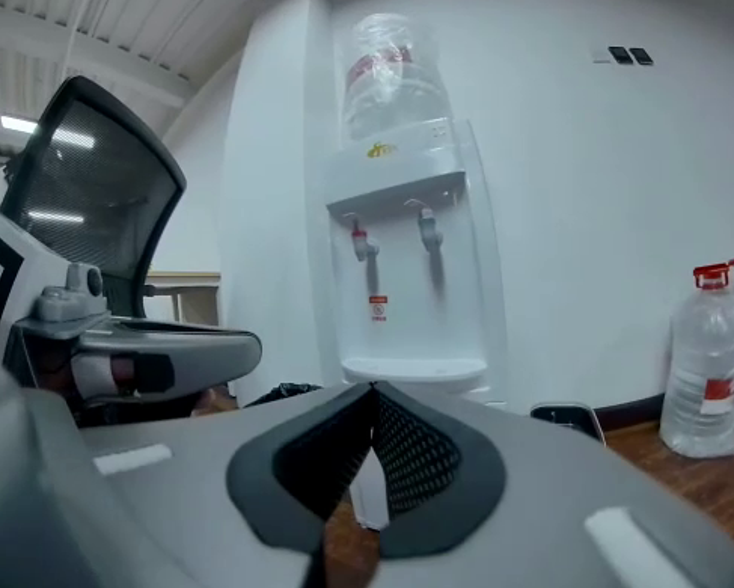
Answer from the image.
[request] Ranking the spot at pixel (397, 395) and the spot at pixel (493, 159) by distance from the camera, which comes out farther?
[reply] spot at pixel (493, 159)
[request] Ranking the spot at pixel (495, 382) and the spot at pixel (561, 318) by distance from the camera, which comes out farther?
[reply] spot at pixel (561, 318)
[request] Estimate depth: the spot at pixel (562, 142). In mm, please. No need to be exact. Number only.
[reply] 461
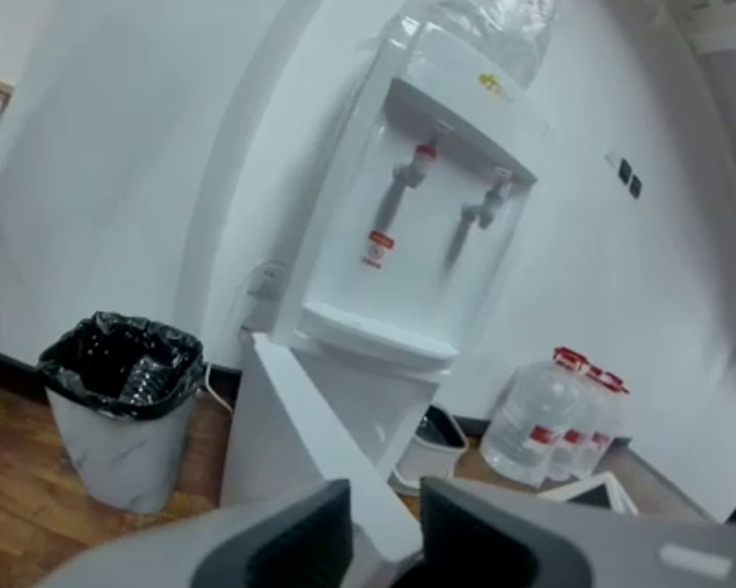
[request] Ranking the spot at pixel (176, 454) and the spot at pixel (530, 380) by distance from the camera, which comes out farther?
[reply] spot at pixel (530, 380)
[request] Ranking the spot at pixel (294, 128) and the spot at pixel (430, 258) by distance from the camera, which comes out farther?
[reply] spot at pixel (294, 128)
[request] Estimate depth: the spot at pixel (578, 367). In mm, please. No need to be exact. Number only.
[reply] 846
